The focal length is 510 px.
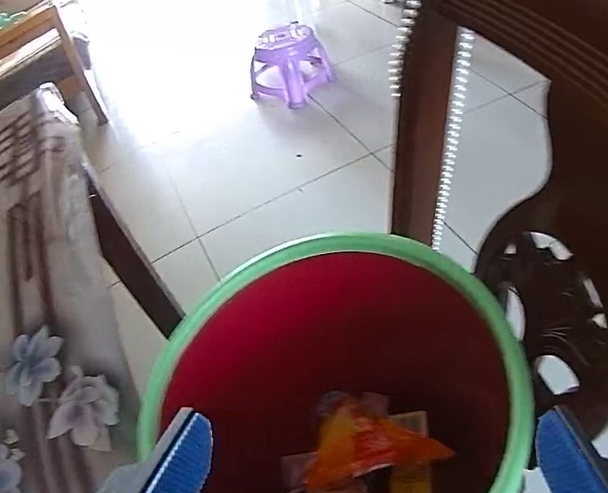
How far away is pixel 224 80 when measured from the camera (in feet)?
6.683

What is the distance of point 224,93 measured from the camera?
6.415 feet

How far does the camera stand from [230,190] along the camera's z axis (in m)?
1.548

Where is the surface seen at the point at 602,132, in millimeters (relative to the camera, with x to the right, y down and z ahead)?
(149, -61, 219)

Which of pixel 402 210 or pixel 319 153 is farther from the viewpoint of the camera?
pixel 319 153

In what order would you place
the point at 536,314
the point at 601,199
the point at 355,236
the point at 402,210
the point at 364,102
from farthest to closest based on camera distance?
1. the point at 364,102
2. the point at 402,210
3. the point at 355,236
4. the point at 536,314
5. the point at 601,199

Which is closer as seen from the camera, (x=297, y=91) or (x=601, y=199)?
(x=601, y=199)

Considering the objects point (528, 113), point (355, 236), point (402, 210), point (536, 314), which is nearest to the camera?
point (536, 314)

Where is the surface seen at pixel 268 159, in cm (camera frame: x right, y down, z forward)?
(-11.8, -28.1, 161.3)

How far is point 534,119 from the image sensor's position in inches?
59.93

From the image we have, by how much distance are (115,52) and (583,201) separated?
9.270 feet

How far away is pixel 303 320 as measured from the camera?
1.284 ft

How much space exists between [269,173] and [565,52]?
1.365 meters

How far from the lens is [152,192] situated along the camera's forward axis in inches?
64.45

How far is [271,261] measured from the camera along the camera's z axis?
36.3 cm

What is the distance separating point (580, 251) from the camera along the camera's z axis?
25.6cm

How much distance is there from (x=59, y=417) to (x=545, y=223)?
1.095ft

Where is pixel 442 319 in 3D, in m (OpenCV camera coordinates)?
(0.097, 0.051, 0.342)

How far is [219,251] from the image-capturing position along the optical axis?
1.391 metres

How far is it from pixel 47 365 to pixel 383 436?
25.6 cm

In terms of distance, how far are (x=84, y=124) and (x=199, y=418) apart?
2264mm

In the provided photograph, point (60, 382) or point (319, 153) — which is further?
point (319, 153)

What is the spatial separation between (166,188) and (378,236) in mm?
1395
